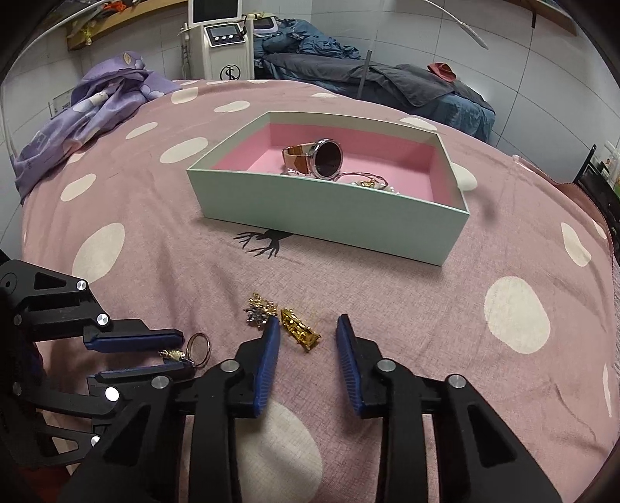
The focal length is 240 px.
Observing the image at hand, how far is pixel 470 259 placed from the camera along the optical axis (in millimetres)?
153

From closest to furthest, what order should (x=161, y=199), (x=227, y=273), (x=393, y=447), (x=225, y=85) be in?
(x=393, y=447), (x=227, y=273), (x=161, y=199), (x=225, y=85)

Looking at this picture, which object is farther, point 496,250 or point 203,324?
point 496,250

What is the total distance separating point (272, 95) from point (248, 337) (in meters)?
0.492

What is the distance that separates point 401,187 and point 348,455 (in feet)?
0.715

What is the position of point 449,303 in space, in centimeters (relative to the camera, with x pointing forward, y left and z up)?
(13.1, -8.9, -2.7)

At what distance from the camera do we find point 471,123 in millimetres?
651

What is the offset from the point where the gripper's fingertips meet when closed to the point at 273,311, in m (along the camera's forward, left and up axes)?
(0.000, 0.021, 0.008)

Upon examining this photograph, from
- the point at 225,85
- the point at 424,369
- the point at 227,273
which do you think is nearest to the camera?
the point at 424,369

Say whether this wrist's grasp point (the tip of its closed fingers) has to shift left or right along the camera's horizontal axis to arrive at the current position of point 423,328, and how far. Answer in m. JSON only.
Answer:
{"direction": "right", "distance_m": 0.064}

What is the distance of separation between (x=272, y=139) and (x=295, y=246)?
176 mm

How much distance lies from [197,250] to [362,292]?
0.119 m

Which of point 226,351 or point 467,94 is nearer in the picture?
point 226,351

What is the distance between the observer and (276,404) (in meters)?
0.096

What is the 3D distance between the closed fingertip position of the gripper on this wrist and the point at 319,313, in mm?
8

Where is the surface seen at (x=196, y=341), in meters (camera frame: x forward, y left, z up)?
(0.117, 0.063, -0.045)

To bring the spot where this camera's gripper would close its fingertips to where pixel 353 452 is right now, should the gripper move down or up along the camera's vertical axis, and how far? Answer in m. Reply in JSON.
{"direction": "down", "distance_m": 0.048}

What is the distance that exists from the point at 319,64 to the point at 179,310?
4.468 feet

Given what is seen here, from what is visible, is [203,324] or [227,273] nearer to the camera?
[203,324]

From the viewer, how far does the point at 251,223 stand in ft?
0.580

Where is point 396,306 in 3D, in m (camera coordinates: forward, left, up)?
(0.132, -0.051, -0.027)

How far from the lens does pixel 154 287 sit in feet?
0.449

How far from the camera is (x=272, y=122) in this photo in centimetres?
24.8

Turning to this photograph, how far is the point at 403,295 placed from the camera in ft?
0.450

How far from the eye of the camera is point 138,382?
0.263ft

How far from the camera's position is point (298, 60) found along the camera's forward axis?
1.076 metres

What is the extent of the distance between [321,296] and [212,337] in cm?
6.7
